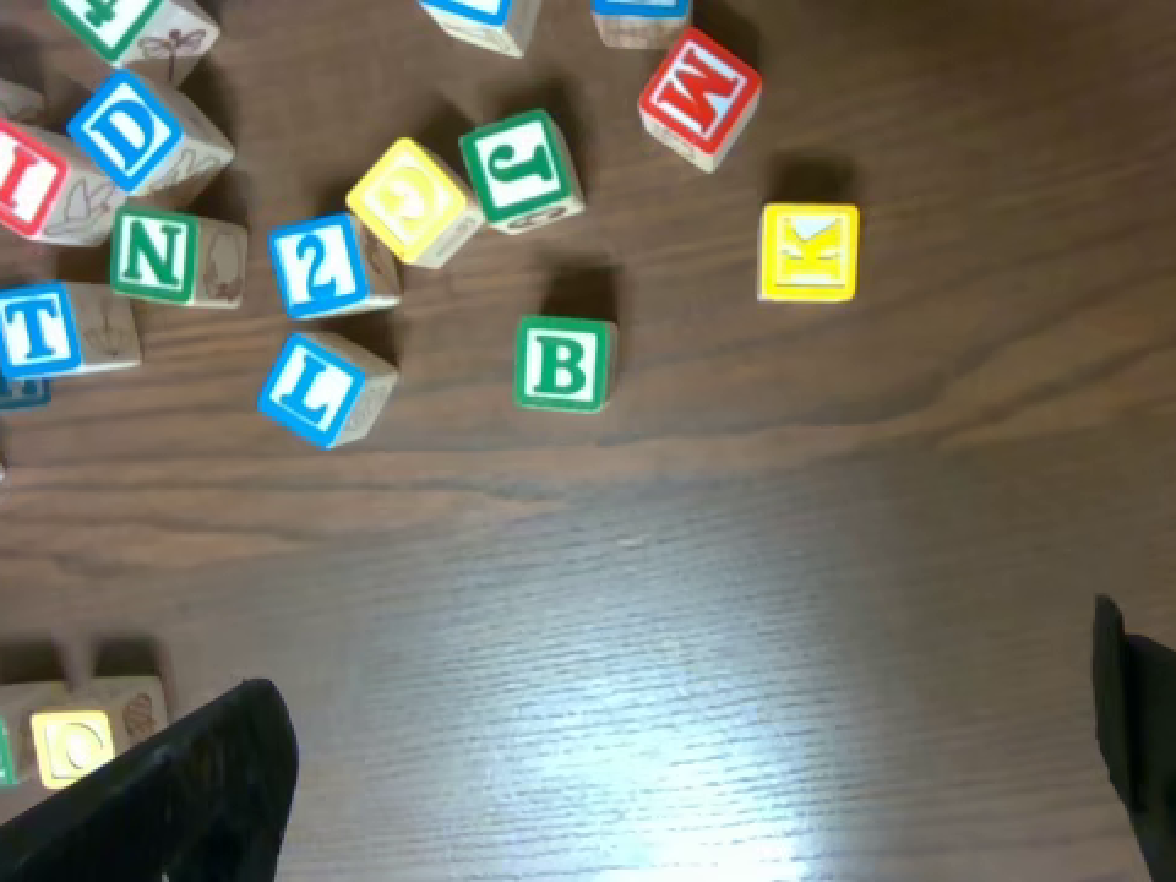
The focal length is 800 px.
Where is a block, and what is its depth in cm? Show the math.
Position in the image: (704, 89)
Endpoints: (668, 146), (731, 56)
Span in the image = sqrt((731 - 668)^2 + (146 - 56)^2) = 110 px
True span: about 3.4 cm
Depth = focal length * true span / span in the image = 800 * 3.4 / 110 = 24.7 cm
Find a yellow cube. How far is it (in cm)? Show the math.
Position in the image: (807, 231)
Endpoints: (760, 253), (856, 253)
Span in the image = 856 - 760 = 96 px
True span: about 3.1 cm
Depth = focal length * true span / span in the image = 800 * 3.1 / 96 = 25.8 cm
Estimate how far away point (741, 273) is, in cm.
28.9
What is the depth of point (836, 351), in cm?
29.1
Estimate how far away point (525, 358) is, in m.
0.27
